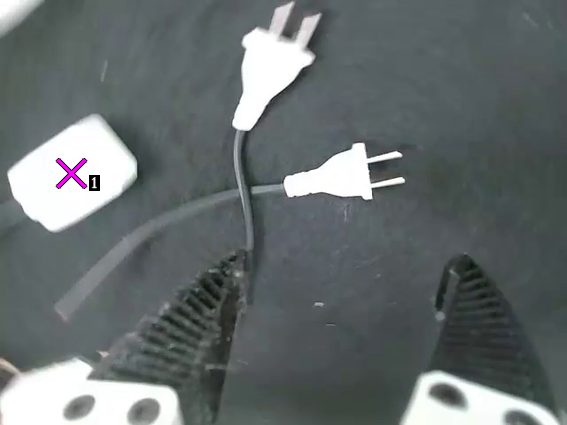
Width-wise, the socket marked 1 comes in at 38 millimetres.
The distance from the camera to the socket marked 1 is 172 millimetres.
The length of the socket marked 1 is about 54 millimetres.
